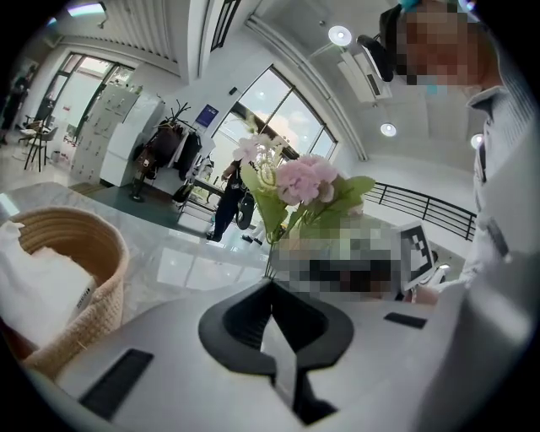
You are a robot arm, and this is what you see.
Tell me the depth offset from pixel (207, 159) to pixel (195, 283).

-2.098 m

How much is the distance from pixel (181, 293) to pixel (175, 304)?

0.029 m

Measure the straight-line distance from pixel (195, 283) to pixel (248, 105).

3.878 m

